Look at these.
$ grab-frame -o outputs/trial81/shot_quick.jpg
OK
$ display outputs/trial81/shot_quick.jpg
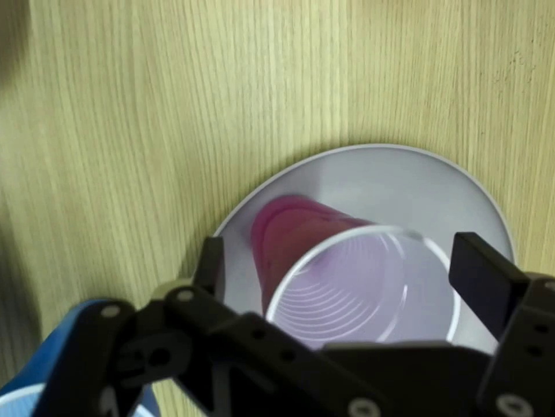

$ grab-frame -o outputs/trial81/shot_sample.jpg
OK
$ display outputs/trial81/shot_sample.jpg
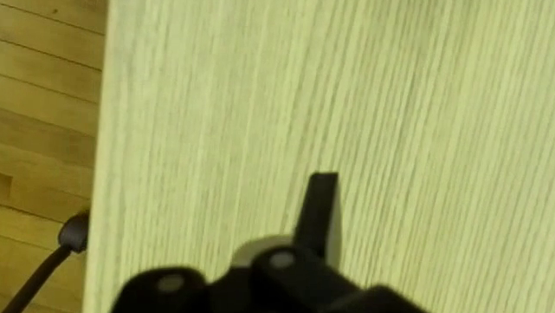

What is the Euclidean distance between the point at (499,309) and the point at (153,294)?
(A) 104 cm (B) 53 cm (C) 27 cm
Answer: C
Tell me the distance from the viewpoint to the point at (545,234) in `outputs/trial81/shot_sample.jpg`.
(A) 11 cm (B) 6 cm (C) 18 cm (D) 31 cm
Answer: D
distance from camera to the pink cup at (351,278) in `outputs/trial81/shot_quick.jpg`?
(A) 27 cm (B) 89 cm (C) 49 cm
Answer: A
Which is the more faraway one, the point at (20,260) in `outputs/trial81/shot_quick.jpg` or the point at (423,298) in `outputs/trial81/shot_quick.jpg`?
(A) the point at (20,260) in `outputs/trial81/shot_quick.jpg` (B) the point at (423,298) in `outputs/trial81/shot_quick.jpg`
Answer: A
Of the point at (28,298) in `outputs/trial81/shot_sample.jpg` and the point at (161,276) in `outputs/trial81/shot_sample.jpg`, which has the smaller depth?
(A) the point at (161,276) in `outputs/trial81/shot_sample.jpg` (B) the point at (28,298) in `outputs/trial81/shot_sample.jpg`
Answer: A
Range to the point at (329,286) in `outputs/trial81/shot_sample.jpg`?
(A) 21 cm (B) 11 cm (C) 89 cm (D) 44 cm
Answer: B
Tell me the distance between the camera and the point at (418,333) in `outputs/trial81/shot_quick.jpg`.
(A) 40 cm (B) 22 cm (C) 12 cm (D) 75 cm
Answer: B
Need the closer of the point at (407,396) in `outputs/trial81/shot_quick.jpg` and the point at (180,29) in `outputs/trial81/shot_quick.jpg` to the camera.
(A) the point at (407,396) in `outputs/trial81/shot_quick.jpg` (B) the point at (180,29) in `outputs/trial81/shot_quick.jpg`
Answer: A
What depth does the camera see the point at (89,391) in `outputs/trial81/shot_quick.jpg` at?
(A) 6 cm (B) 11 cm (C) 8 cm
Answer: C
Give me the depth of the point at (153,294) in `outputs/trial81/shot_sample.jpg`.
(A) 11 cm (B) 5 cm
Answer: A
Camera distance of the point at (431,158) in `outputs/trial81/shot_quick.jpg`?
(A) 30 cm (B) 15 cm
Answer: A
